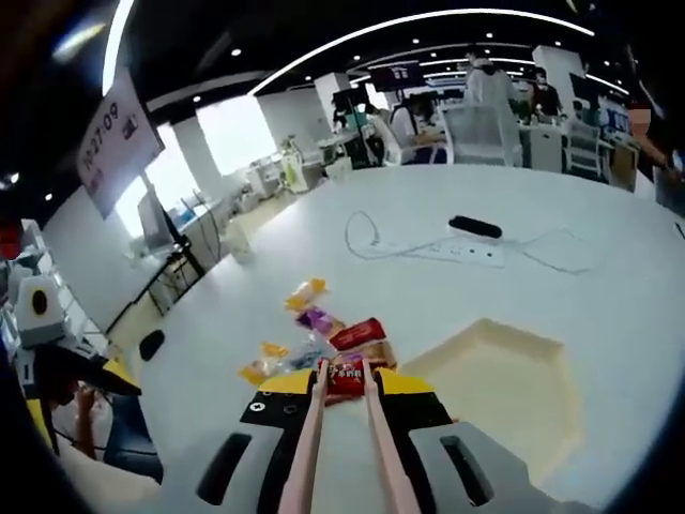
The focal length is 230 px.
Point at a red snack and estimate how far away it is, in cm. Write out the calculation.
Location: (367, 331)
Edges: (331, 342), (381, 327)
Span in the image = √((381 − 331)² + (342 − 327)²) = 52 px
Actual span ≈ 7.0 cm
Depth = focal length × actual span ÷ span in the image = 230 × 7.0 ÷ 52 = 31.0 cm
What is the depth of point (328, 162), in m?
3.407
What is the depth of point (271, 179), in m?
4.116
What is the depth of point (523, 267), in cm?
29.5
